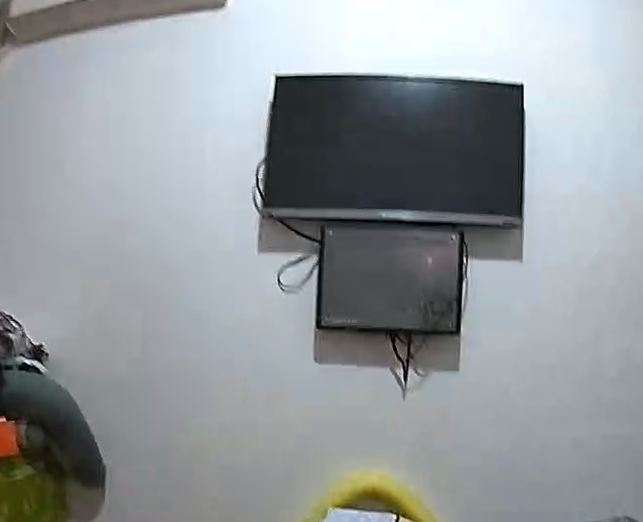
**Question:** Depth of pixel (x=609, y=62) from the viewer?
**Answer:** Roughly 1.69 meters.

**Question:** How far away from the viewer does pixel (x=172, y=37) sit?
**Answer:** Roughly 1.90 meters.

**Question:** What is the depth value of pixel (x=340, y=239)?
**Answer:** Roughly 1.65 meters.

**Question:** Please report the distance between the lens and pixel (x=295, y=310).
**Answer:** Roughly 1.72 meters.

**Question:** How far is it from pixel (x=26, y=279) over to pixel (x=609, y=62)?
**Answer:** Roughly 2.04 meters.

